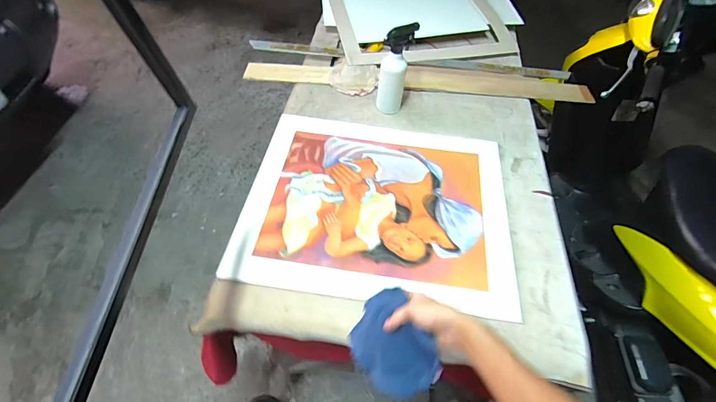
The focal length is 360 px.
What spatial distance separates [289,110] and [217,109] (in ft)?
4.453

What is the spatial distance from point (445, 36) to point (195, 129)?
147.4 cm

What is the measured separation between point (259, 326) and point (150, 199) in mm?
361

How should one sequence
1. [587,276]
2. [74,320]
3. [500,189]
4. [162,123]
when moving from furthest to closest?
[162,123] > [74,320] > [587,276] > [500,189]

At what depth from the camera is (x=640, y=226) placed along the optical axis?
115.4cm

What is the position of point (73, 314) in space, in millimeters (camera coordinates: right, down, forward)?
(-1149, 457, 1435)

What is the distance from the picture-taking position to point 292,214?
0.797 metres

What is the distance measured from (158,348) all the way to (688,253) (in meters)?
1.705

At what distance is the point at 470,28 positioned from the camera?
1.256 m

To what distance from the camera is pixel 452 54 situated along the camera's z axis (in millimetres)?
1214

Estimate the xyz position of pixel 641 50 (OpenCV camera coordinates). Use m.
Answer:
(0.759, -0.405, 0.953)

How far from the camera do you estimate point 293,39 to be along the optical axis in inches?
103.55

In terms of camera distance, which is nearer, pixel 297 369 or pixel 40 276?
pixel 297 369

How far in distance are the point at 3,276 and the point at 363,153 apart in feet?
5.563

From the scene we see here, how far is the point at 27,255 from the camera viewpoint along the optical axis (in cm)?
156.4

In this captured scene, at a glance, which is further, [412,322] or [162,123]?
[162,123]

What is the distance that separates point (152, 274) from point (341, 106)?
1120mm

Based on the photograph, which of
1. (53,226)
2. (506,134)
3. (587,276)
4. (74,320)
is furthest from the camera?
(53,226)

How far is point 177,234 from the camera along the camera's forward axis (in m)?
1.624

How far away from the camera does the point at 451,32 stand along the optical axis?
125.3cm

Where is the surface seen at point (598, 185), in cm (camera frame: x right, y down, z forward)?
(102.6, -6.5, 151.6)

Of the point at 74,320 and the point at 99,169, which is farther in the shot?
the point at 99,169

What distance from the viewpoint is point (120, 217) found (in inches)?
66.81
